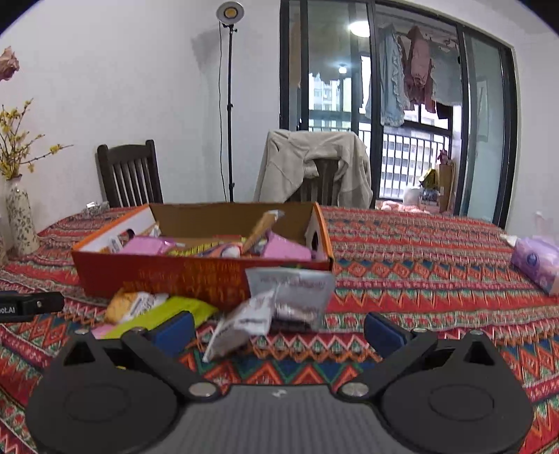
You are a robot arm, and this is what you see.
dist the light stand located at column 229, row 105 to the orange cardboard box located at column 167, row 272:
164.1 cm
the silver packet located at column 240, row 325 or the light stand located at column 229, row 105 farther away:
the light stand
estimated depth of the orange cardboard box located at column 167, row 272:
25.5 cm
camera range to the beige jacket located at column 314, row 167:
115.7 cm
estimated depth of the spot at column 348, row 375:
19.6 cm
